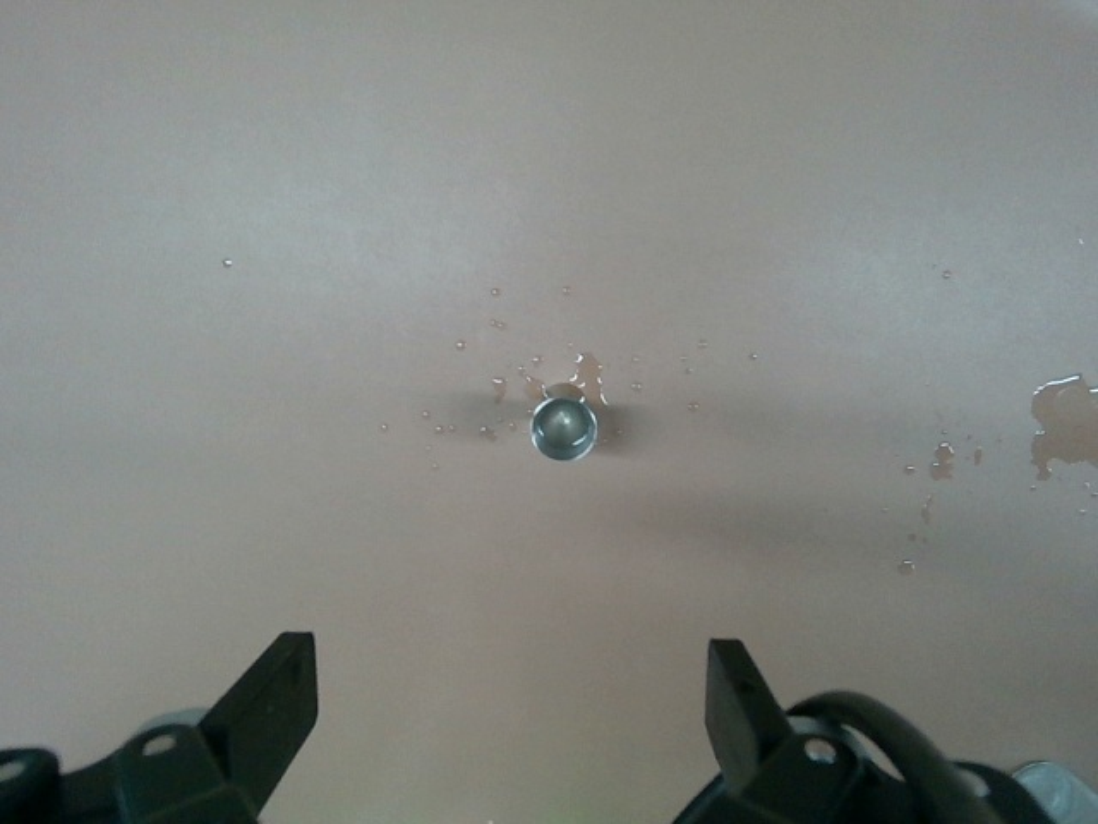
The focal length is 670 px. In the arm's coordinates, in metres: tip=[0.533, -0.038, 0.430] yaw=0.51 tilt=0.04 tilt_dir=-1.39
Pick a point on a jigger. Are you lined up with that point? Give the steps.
Jigger: at (561, 428)
Going straight down, the gripper lands at: (545, 450)
Gap right in the picture ~ 0.012 m
Gap up in the picture ~ 0.015 m
Picture right, in the arm's axes = (cos(yaw), sin(yaw)) = (cos(0.51), sin(0.51)) = (0.873, 0.488)
Picture up, in the arm's axes = (-sin(yaw), cos(yaw)) = (-0.488, 0.873)
Move = gap right * picture right + gap up * picture up = 0.012 * (0.873, 0.488) + 0.015 * (-0.488, 0.873) = (0.003, 0.019) m
New position = tip + move = (0.533, -0.038) + (0.003, 0.019) = (0.536, -0.019) m
Length of the move = sqrt(0.003**2 + 0.019**2) = 0.019 m
Lined up (within 0.02 m)? 0.019 < 0.02, so yes
